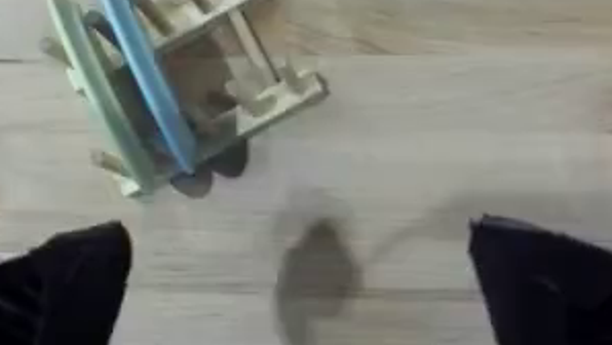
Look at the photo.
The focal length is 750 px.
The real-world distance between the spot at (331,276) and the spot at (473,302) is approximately 7.7 centimeters.
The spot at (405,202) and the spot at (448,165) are 3.1 centimeters apart.
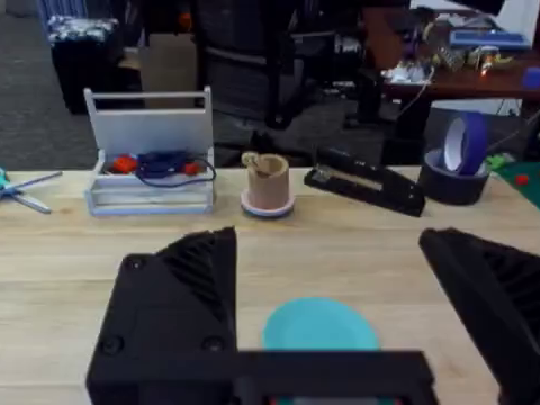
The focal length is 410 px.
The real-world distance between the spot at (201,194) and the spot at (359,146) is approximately 220.0 centimeters.
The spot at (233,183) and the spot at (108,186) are 19.7 centimeters apart.
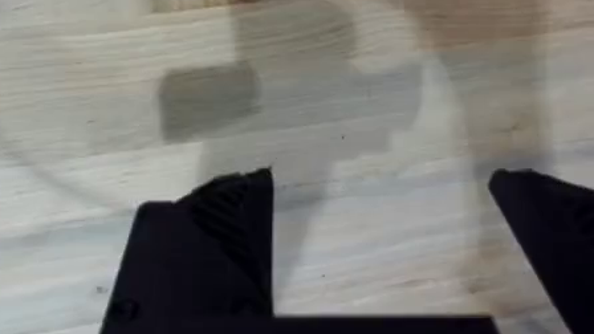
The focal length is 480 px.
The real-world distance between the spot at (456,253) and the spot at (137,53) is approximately 31.3 centimeters.
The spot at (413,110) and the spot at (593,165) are 18.1 centimeters apart.
